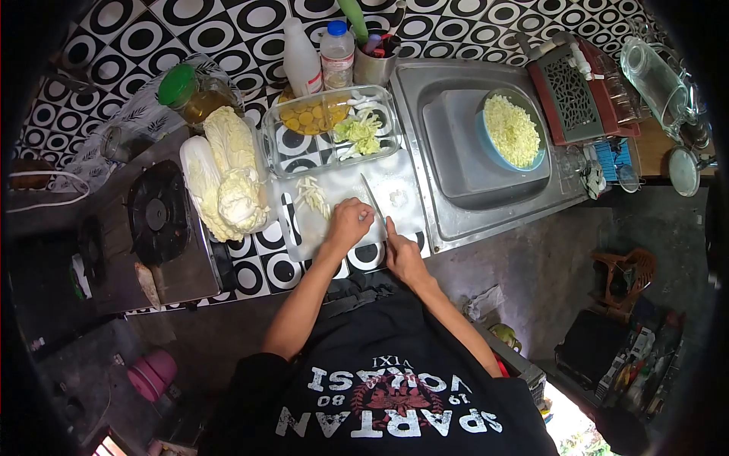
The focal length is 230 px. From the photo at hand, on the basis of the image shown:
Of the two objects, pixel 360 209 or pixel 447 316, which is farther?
pixel 360 209

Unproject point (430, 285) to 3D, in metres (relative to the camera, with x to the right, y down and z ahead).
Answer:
(0.124, 0.108, 0.430)

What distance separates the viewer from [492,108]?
0.435m

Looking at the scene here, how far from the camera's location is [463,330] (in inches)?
14.57

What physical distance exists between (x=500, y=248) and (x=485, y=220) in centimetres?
103.7

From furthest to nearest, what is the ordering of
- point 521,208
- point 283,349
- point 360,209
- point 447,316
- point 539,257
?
point 539,257 → point 521,208 → point 360,209 → point 447,316 → point 283,349

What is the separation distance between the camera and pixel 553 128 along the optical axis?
0.525m

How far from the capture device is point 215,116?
335 millimetres

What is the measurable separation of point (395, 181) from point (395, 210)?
0.221 feet

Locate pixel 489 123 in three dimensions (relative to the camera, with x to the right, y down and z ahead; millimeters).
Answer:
(279, -238, 435)

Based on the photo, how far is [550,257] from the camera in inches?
57.35

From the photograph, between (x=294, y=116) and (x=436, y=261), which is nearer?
(x=294, y=116)

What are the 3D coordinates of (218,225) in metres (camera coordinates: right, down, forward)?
(-0.265, -0.007, 0.363)

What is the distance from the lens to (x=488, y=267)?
1398 millimetres

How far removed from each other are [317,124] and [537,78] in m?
0.719

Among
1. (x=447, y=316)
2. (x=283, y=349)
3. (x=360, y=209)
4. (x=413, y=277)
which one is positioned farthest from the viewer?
(x=360, y=209)

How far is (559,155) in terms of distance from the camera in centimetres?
55.9

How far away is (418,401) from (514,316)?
1809 millimetres

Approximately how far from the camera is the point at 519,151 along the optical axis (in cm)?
44.5

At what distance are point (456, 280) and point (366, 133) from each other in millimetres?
1227

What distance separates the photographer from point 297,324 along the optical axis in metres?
0.350

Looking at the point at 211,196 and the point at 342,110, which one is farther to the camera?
the point at 342,110

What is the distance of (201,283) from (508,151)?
0.733m
